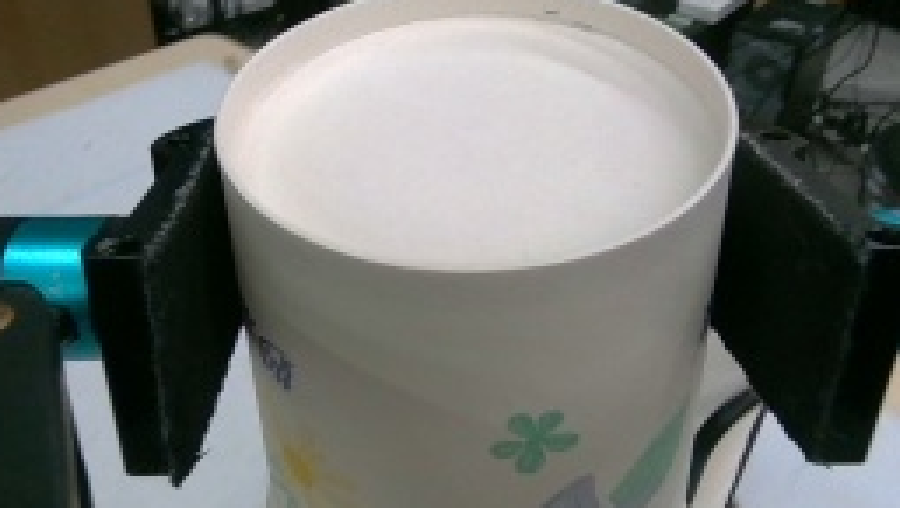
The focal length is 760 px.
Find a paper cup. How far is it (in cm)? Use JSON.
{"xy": [474, 317], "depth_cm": 7.1}
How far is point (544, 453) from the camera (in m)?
0.081
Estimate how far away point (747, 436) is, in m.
0.262
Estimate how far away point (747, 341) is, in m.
0.091
